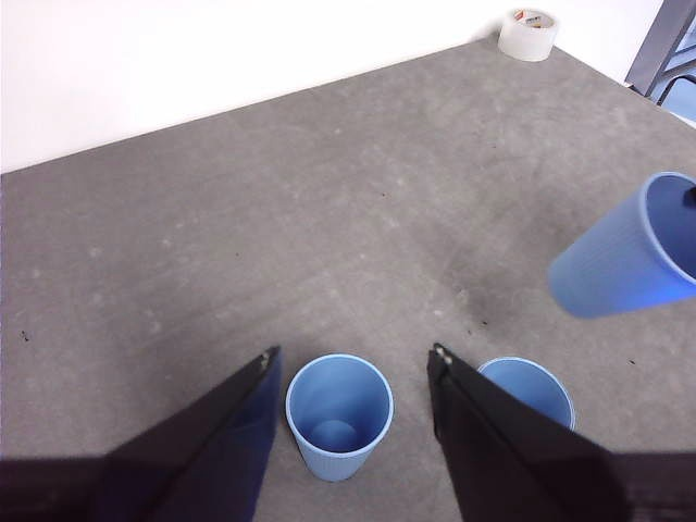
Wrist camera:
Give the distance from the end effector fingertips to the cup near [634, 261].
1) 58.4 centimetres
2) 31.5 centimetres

2)

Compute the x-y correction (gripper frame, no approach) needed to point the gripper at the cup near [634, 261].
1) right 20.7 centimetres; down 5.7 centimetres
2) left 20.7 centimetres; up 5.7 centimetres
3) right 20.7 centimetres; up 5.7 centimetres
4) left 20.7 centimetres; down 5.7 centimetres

1)

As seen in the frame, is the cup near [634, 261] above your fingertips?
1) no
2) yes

2)

